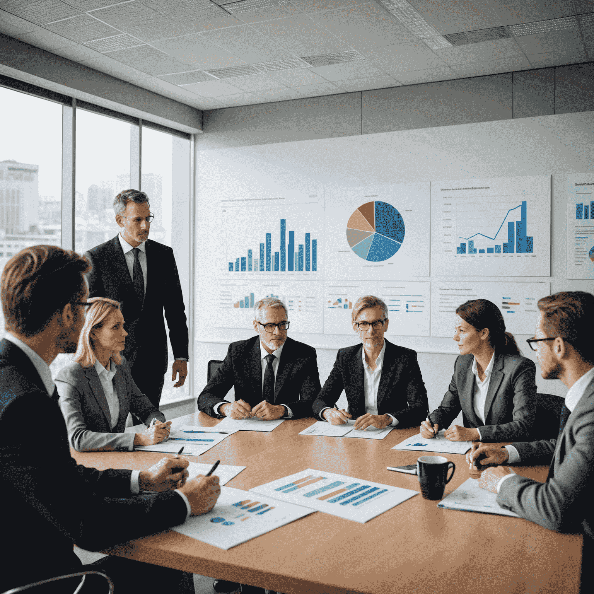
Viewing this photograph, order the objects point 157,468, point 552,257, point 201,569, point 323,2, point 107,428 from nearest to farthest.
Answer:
point 201,569
point 157,468
point 107,428
point 323,2
point 552,257

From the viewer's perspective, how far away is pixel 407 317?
526 centimetres

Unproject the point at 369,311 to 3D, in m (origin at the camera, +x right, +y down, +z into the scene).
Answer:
(0.39, 0.08, 3.18)

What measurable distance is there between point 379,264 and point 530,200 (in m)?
1.39

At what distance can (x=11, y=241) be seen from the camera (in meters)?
4.39

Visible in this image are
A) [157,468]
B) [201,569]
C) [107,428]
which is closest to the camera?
[201,569]

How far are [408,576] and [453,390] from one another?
5.80 ft

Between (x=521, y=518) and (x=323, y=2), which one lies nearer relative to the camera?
(x=521, y=518)

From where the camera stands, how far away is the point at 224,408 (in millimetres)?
2932

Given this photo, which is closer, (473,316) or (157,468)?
(157,468)

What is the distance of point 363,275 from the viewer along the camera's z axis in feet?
17.9

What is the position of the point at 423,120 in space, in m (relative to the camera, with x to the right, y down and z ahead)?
(1.12, -1.56, 5.19)

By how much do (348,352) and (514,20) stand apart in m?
2.46

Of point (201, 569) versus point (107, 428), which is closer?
point (201, 569)

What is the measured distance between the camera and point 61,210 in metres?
4.86

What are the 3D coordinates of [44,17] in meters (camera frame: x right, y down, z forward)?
(-1.64, -1.81, 3.79)

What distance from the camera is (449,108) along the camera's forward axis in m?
5.08

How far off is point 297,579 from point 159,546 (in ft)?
1.20

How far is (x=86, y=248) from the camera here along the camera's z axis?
199 inches

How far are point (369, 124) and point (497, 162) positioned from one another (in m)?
1.21

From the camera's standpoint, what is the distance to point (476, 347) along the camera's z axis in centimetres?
282

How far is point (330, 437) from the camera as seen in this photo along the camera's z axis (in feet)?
8.22

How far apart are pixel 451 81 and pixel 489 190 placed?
1004 millimetres
